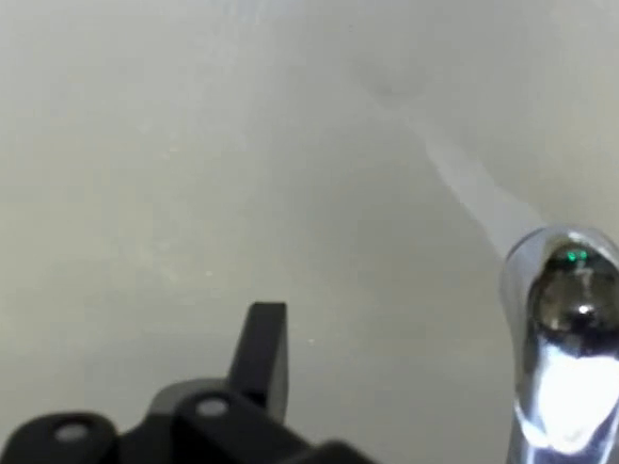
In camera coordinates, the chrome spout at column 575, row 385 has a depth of 17 centimetres.
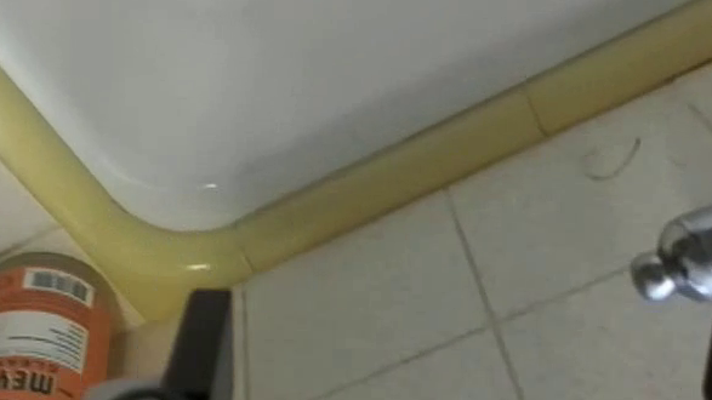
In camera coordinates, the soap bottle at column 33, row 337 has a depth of 36 centimetres.
